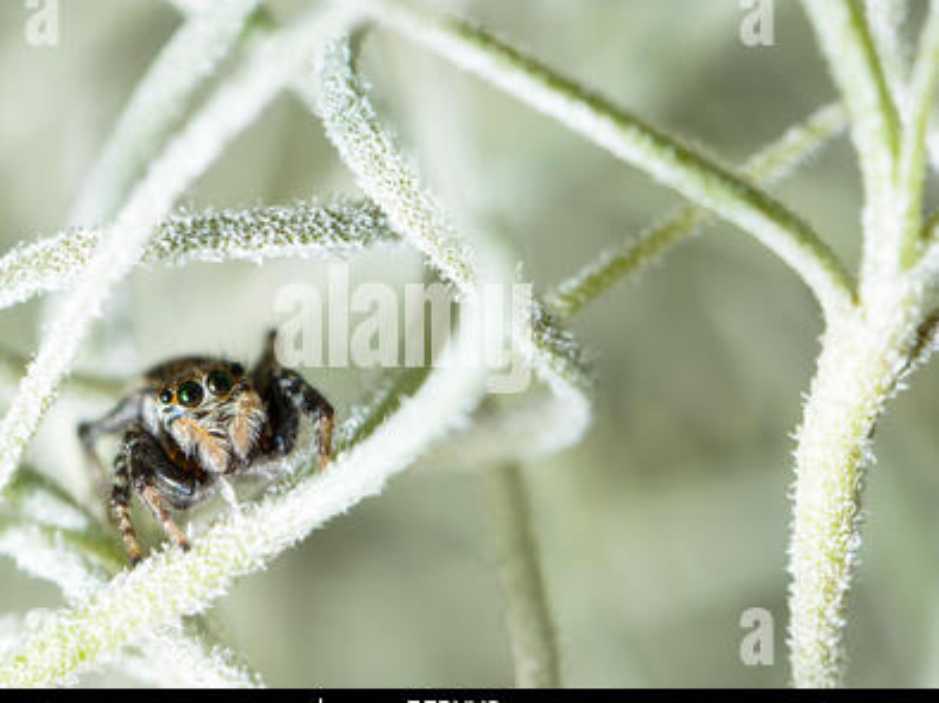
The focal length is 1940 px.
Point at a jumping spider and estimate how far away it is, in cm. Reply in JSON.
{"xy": [201, 432], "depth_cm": 4.6}
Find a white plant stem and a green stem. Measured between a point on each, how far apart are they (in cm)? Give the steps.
White plant stem: pixel (291, 506), depth: about 4.1 cm
Green stem: pixel (694, 215), depth: about 4.7 cm
Offset in the image plane: about 1.1 cm
Depth offset = 4.7 - 4.1 = 0.6 cm
Total distance = sqrt(offset in the image plane^2 + depth offset^2) = sqrt(1.1^2 + 0.6^2) = 1.3 cm
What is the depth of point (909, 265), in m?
0.041
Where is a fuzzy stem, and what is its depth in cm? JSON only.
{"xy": [842, 473], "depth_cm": 4.2}
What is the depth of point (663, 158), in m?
0.041
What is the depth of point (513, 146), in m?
0.068
